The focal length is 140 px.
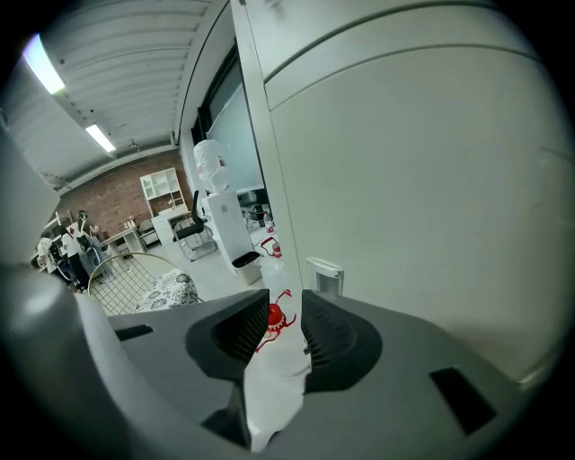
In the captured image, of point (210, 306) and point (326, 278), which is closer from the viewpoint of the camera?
point (210, 306)

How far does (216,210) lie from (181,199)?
10.581ft

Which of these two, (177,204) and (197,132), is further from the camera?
(177,204)

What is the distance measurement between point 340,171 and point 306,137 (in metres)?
0.035

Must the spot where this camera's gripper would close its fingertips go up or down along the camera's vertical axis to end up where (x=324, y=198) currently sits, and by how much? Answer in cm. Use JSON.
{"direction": "up", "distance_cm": 7.3}

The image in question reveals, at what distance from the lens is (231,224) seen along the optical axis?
1.209 meters

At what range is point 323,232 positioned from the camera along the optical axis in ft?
0.363

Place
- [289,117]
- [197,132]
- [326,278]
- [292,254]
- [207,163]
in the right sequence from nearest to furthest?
[289,117] → [326,278] → [292,254] → [207,163] → [197,132]

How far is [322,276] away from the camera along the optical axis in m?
0.131

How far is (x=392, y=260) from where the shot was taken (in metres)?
0.075

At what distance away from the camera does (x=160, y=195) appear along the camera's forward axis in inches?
113.19

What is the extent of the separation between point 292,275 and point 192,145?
399.4 centimetres

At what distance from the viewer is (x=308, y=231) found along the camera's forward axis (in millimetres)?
123

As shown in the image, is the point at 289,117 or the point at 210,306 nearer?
the point at 210,306

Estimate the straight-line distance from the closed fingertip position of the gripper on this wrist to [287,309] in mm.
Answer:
376

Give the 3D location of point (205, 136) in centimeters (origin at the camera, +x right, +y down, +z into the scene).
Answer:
(-158.7, -179.6, 219.9)

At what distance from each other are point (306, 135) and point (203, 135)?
3180 mm

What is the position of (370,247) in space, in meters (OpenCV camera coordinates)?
(0.060, 0.015, 0.084)

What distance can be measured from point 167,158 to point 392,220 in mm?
4541

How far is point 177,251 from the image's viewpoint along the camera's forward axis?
7.666ft

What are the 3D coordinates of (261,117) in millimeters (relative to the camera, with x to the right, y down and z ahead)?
(-21, -102, 107)

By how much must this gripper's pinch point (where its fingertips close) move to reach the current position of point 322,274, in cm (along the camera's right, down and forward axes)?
(4.6, -0.4, 2.2)

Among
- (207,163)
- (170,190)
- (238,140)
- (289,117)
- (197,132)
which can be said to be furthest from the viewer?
(170,190)

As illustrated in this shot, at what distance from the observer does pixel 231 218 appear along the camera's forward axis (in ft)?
3.948

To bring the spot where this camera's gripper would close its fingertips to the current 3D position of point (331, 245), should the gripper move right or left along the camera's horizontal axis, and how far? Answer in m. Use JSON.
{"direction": "right", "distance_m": 0.047}

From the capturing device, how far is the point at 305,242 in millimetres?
132

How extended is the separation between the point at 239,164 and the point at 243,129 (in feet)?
1.594
